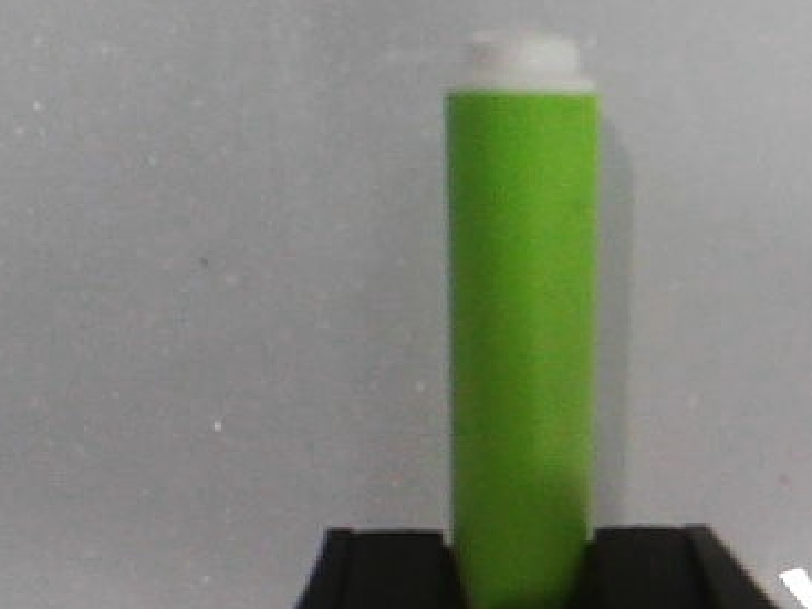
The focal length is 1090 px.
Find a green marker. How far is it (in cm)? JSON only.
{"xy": [521, 125], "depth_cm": 9.6}
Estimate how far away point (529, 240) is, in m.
0.099
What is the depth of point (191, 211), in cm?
12.3
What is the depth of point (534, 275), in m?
0.100
